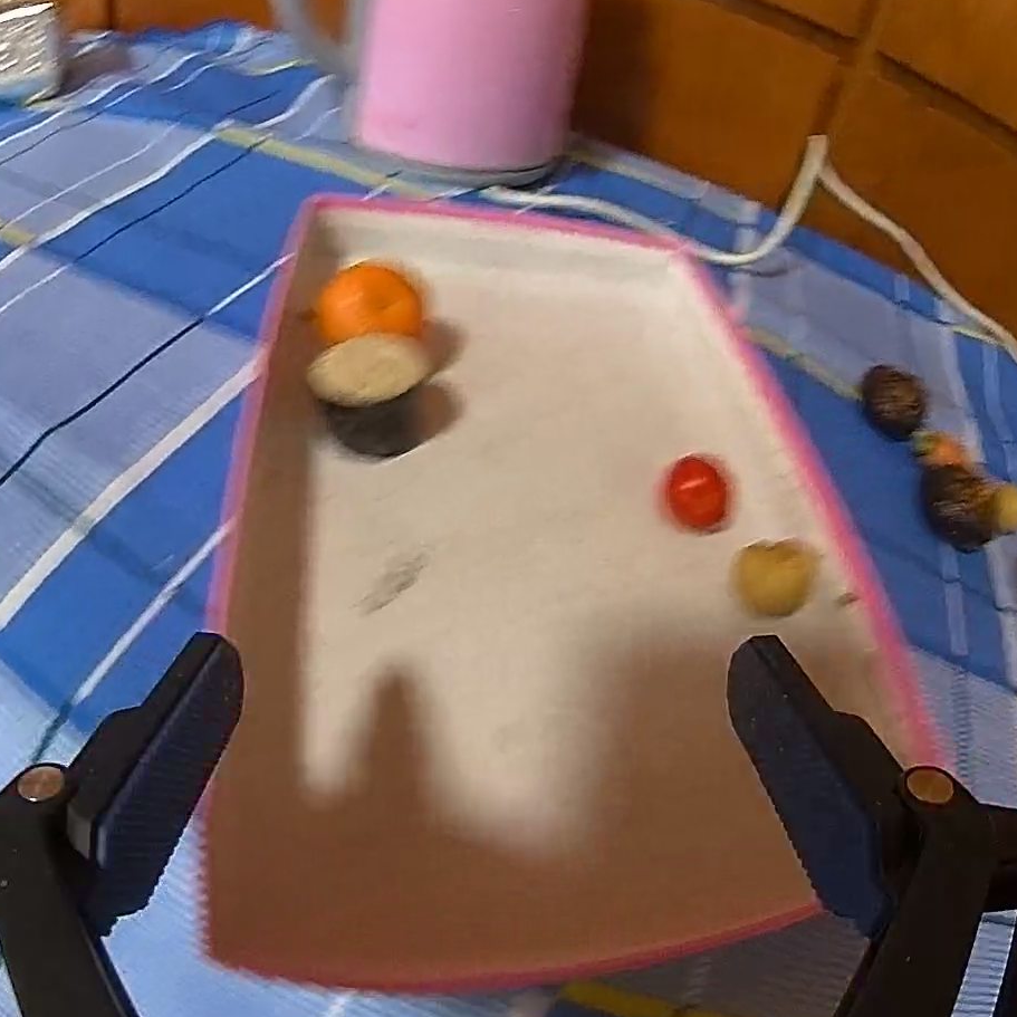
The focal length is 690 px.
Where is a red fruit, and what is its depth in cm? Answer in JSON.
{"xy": [698, 491], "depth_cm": 22.0}
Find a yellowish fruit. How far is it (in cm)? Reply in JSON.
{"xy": [770, 576], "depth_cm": 19.9}
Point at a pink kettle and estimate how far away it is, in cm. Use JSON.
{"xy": [472, 6], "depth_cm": 31.9}
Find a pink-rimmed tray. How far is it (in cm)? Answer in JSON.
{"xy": [757, 370], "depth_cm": 26.7}
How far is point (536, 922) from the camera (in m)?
0.14
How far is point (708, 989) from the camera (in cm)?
12.6
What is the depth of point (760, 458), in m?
0.25
